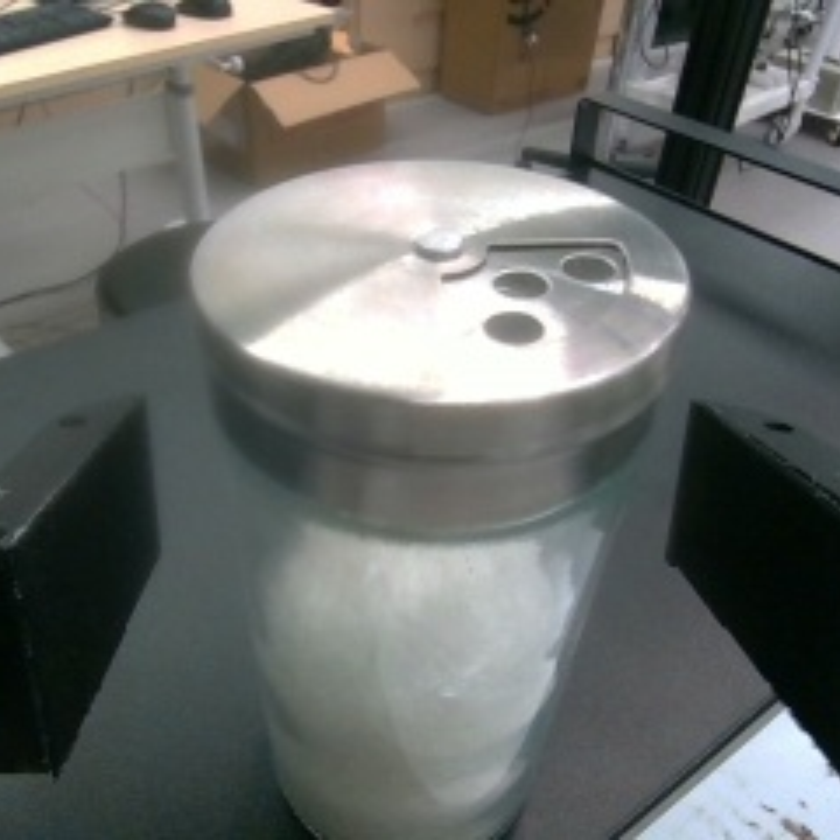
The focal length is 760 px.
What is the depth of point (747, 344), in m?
0.232
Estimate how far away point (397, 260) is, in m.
0.074
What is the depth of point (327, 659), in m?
0.086
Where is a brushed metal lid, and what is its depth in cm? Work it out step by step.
Position in the image: (446, 302)
Opposite edges: (211, 341), (670, 341)
Size in the image = 670 - 211 = 459 px
Real size ≈ 3.9 cm
Depth = focal length · real size / size in the image = 760 · 3.9 / 459 = 6.5 cm
